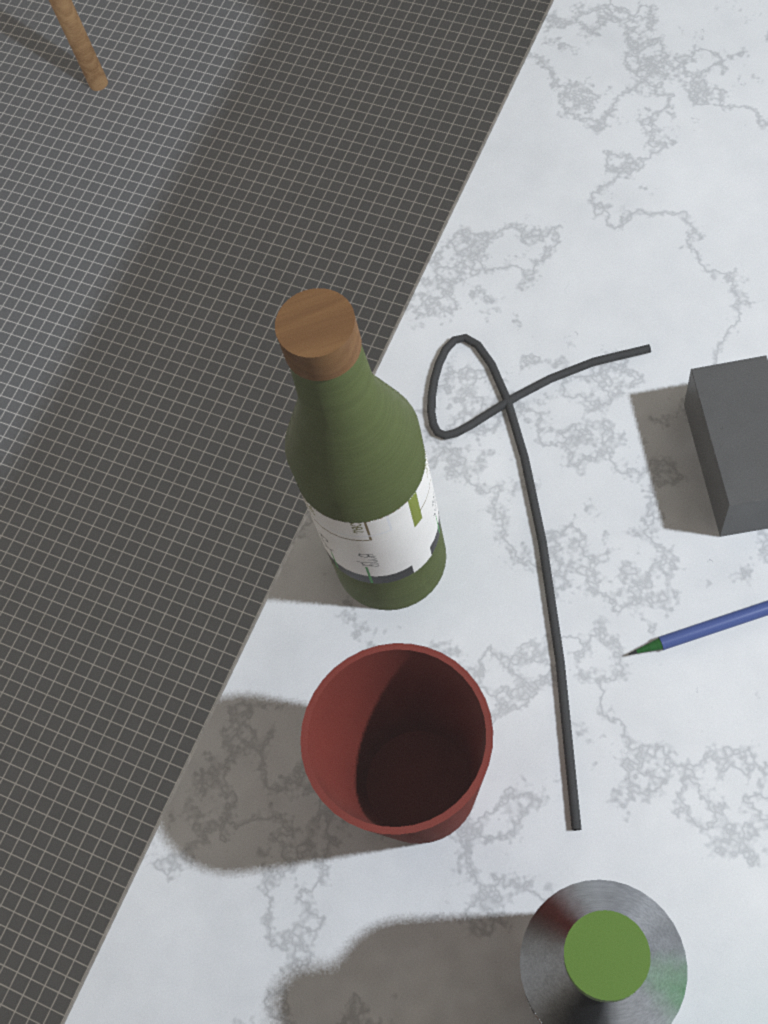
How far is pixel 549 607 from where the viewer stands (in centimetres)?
64.2

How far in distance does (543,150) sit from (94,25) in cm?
132.1

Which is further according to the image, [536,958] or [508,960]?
[508,960]

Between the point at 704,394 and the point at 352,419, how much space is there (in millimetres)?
229

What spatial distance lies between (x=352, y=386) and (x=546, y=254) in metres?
0.295

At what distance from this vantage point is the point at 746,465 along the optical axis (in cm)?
62.2

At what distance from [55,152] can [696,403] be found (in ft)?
4.481

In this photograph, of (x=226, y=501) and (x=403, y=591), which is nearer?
(x=403, y=591)

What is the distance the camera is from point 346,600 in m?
0.662

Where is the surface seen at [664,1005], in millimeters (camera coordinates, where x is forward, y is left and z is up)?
(461, -104, -182)

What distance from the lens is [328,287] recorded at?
162.0 centimetres

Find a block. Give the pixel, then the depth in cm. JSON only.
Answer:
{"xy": [732, 440], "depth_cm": 62.8}

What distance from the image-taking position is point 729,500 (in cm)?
61.5

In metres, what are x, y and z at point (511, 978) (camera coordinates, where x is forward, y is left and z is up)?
(0.575, -0.059, -0.215)

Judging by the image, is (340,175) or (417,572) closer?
(417,572)

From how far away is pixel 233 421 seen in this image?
1555mm

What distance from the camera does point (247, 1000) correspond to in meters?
0.586

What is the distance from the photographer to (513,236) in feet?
2.440
